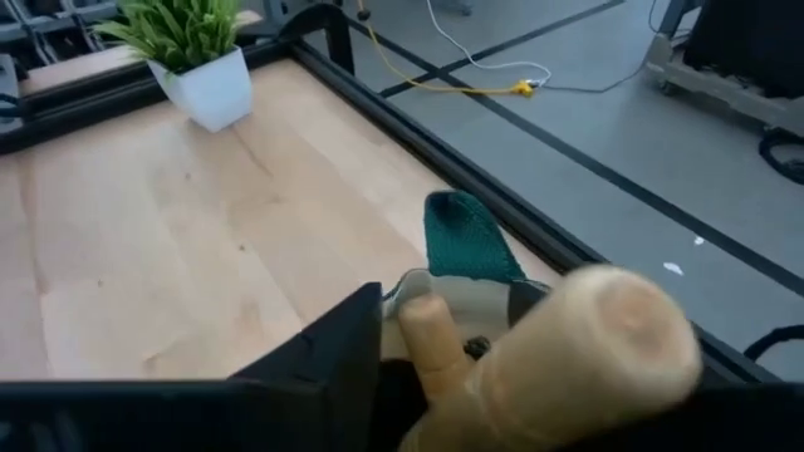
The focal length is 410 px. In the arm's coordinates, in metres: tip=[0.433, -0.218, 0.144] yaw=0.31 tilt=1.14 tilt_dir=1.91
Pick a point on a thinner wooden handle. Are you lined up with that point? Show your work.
Thinner wooden handle: at (426, 333)
Going straight down, the gripper lands at: (443, 304)
Error right in the picture ≈ -0.005 m
Error up in the picture ≈ -0.008 m
Picture right, in the arm's axes = (cos(yaw), sin(yaw)) = (cos(0.31), sin(0.31)) = (0.952, 0.305)
Picture up, in the arm's axes = (-sin(yaw), cos(yaw)) = (-0.305, 0.952)
Move = error right × picture right + error up × picture up = -0.005 × (0.952, 0.305) + (-0.008) × (-0.305, 0.952) = (-0.002, -0.009) m
Goal = tip + move = (0.433, -0.218) + (-0.002, -0.009) = (0.431, -0.227) m
Distance to move = √((-0.002)² + (-0.009)²) = 0.009 m
Lined up (within 0.02 m)? 0.009 < 0.02, so yes
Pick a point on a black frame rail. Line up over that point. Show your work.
Black frame rail: at (369, 108)
Going straight down, the gripper lands at: (443, 304)
Error right in the picture ≈ -0.054 m
Error up in the picture ≈ 0.310 m
Picture right, in the arm's axes = (cos(yaw), sin(yaw)) = (cos(0.31), sin(0.31)) = (0.952, 0.305)
Picture up, in the arm's axes = (-sin(yaw), cos(yaw)) = (-0.305, 0.952)
Move = error right × picture right + error up × picture up = -0.054 × (0.952, 0.305) + 0.310 × (-0.305, 0.952) = (-0.146, 0.279) m
Goal = tip + move = (0.433, -0.218) + (-0.146, 0.279) = (0.287, 0.061) m
Distance to move = √((-0.146)² + 0.279²) = 0.315 m
Already lined up (within 0.02 m)? 0.315 ≥ 0.02, so no
